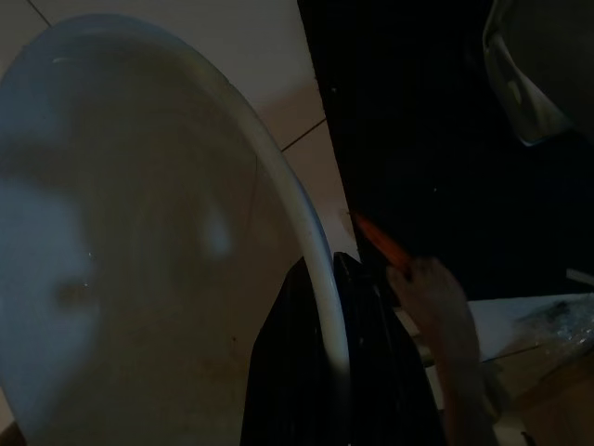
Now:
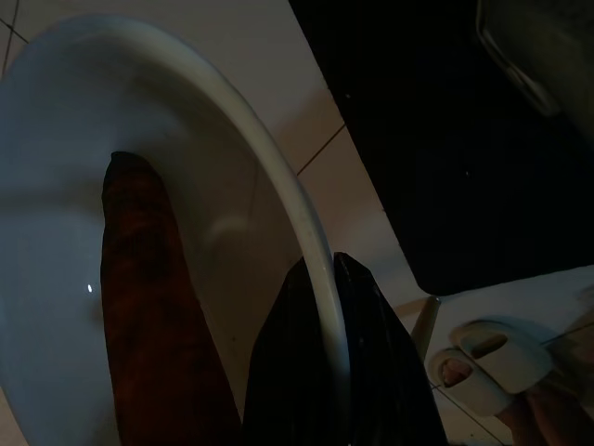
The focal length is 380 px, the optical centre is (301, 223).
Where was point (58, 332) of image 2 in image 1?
out of view
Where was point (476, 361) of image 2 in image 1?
hidden
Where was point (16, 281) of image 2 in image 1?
out of view
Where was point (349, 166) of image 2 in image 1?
[322, 162]
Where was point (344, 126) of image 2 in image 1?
[325, 121]
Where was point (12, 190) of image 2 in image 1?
out of view
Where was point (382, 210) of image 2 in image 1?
[347, 212]
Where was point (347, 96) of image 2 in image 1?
[333, 89]
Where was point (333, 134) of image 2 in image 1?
[312, 125]
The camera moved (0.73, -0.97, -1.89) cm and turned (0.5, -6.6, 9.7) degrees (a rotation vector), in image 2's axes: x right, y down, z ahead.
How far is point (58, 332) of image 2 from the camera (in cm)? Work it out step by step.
In image 1: out of view, so can't triangulate
Estimated depth ≈ 16.2 cm
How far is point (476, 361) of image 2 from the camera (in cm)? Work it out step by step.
In image 1: hidden, so can't triangulate
Estimated depth ≈ 67.7 cm
